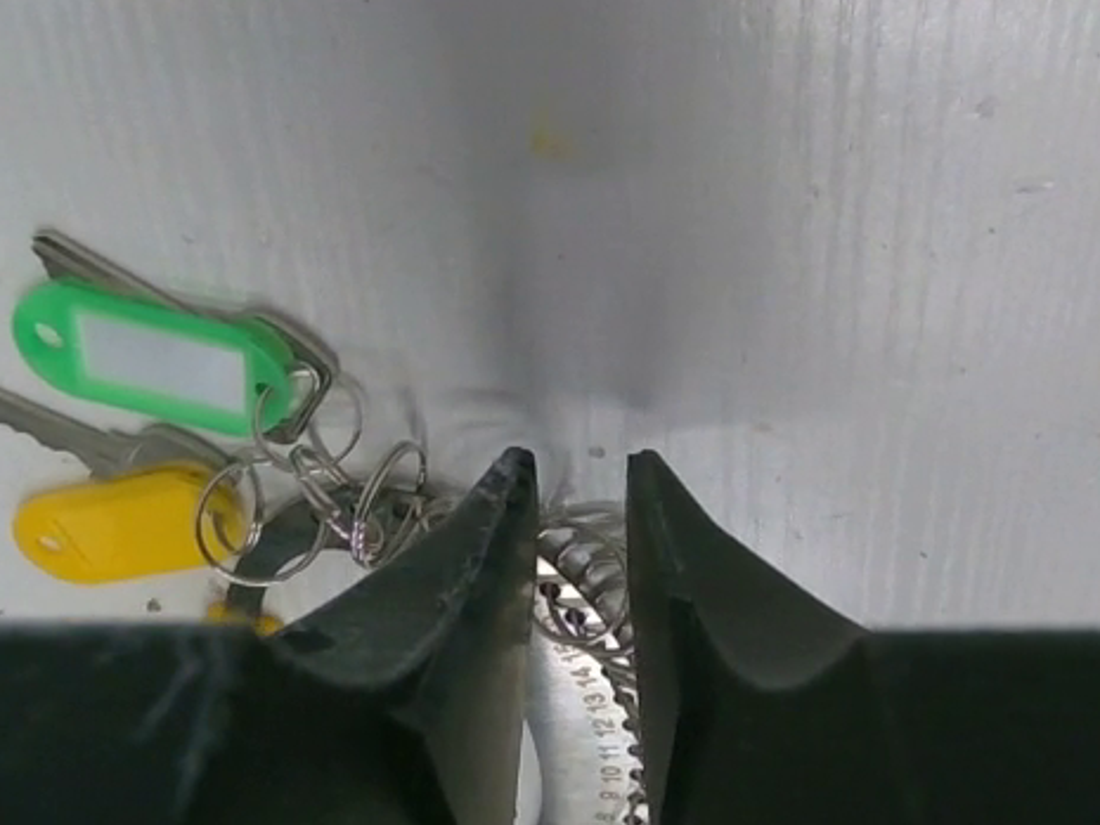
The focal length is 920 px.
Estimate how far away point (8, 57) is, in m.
0.14
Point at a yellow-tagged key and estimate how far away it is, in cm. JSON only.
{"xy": [121, 528], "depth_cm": 17.4}
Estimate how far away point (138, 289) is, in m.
0.15
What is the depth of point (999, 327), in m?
0.15
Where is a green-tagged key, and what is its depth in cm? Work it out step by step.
Location: (131, 353)
Opposite edges: (13, 325), (293, 394)
Apparent size = sqrt((293 - 13)^2 + (394 - 325)^2) = 288 px
True size: about 4.9 cm
Distance = focal length * true size / apparent size = 920 * 4.9 / 288 = 15.7 cm
